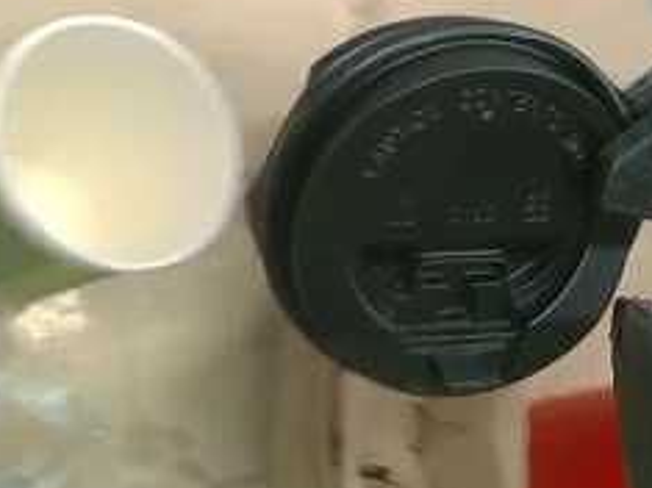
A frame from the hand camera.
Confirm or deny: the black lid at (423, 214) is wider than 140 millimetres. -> nope
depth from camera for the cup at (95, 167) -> about 380 millimetres
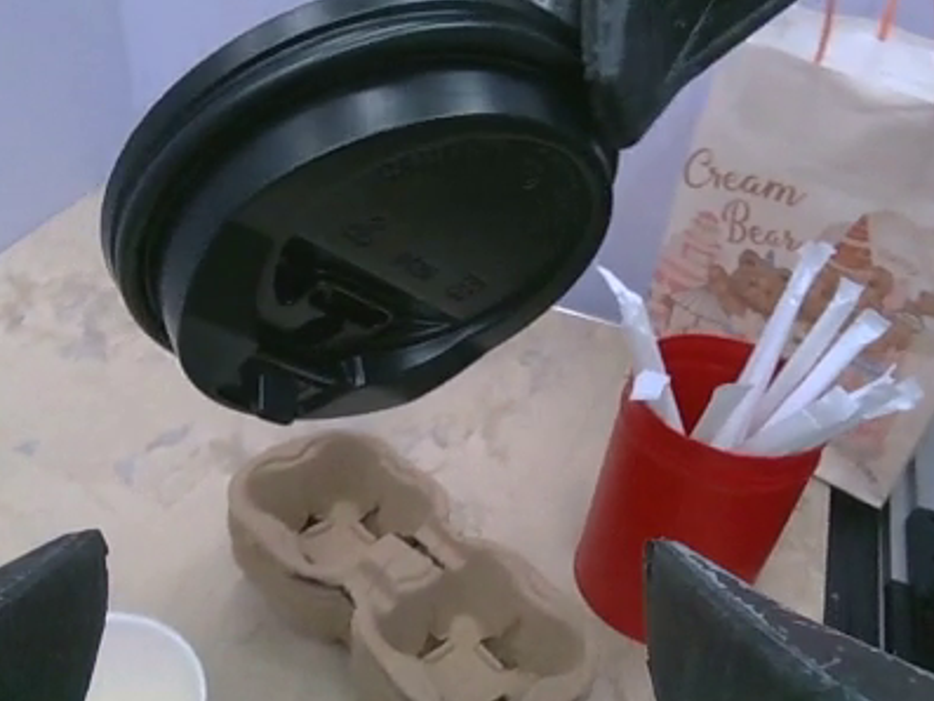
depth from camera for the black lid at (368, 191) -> about 135 millimetres
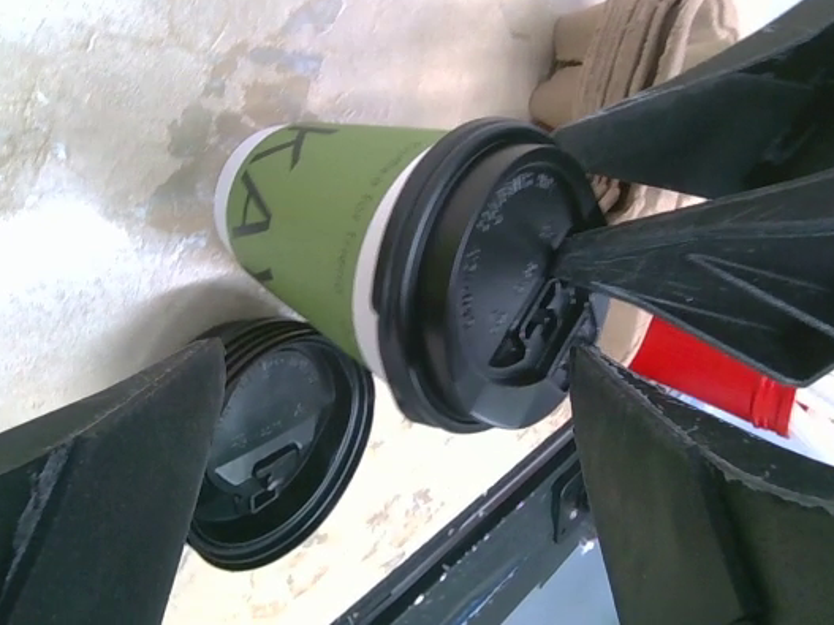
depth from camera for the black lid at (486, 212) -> about 150 millimetres
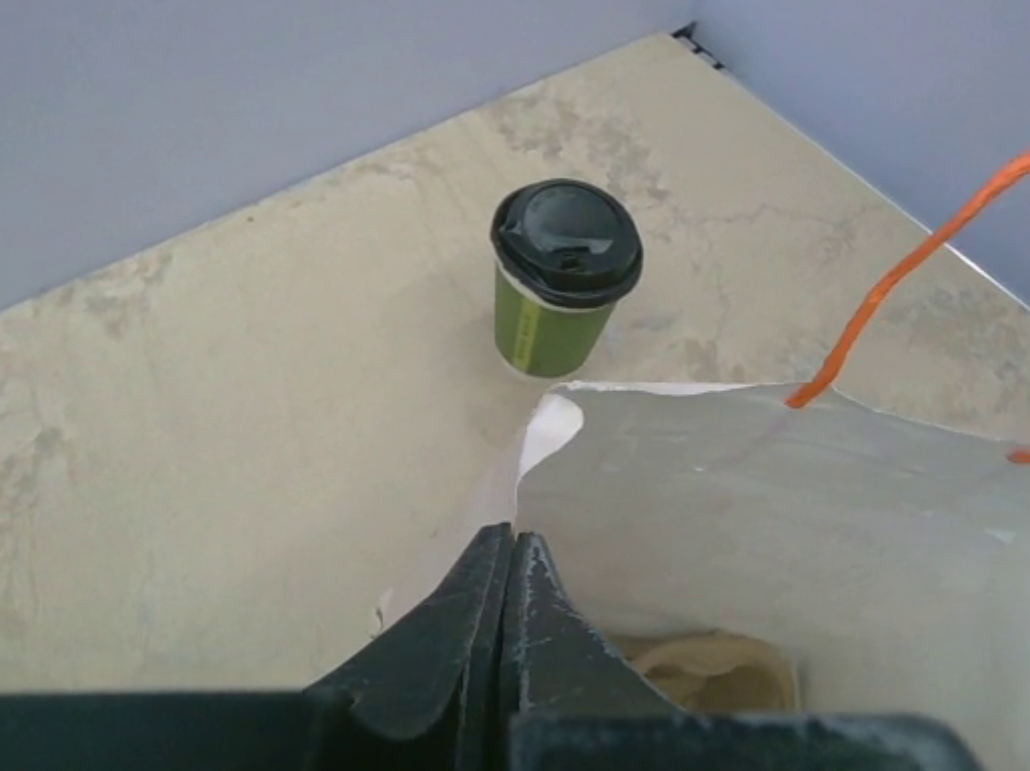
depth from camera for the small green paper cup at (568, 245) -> about 450 millimetres
